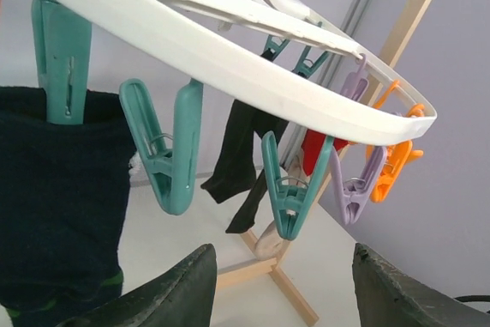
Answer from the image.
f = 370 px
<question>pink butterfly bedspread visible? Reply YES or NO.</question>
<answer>NO</answer>
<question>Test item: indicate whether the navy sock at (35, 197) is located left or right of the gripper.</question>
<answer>left</answer>
